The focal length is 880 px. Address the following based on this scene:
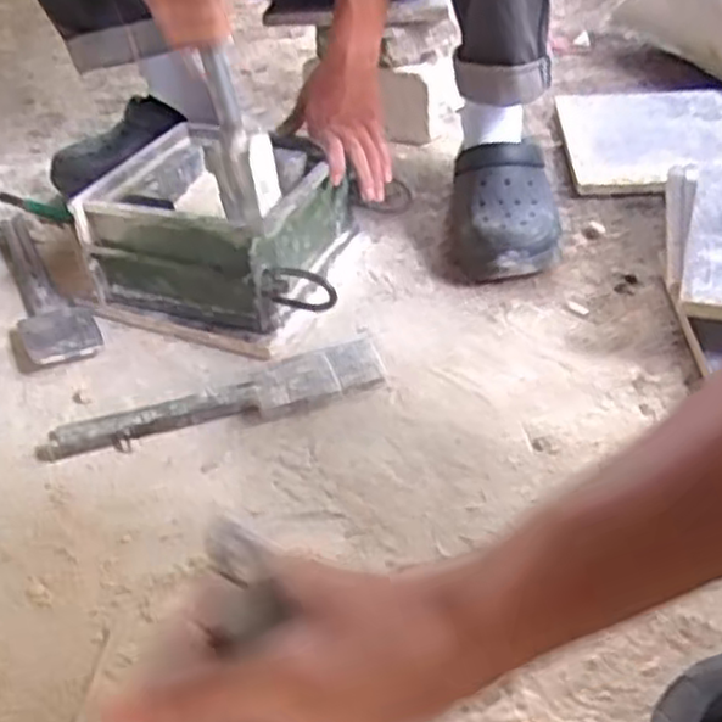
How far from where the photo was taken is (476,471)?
771 mm

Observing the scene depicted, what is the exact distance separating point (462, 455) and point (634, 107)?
683 millimetres

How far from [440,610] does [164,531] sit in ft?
1.617

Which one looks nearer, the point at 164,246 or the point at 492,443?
the point at 492,443

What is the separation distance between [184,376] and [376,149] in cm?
33.1

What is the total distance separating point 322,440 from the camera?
811mm

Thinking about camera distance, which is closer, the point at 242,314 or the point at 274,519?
the point at 274,519

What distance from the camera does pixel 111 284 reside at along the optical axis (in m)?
0.934

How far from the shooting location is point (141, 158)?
98.0cm

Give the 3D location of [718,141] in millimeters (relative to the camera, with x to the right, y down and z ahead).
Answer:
(450, -274, 1140)

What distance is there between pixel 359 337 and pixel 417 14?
0.481m

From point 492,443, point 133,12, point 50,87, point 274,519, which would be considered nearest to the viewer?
point 274,519

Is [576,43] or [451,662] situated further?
[576,43]

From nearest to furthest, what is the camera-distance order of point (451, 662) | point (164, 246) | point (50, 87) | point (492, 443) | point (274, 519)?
1. point (451, 662)
2. point (274, 519)
3. point (492, 443)
4. point (164, 246)
5. point (50, 87)

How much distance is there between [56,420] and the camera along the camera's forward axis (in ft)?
2.780

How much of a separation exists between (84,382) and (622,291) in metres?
0.573

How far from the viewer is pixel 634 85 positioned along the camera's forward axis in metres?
1.312

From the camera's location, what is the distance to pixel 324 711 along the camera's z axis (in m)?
0.252

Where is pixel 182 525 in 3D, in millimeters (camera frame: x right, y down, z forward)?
(-152, 140, 733)

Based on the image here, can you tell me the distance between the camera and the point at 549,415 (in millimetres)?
816

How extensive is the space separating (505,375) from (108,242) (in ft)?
1.405

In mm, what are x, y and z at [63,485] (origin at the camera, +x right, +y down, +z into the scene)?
(-271, 114, 787)

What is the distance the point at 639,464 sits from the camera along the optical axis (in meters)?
0.325
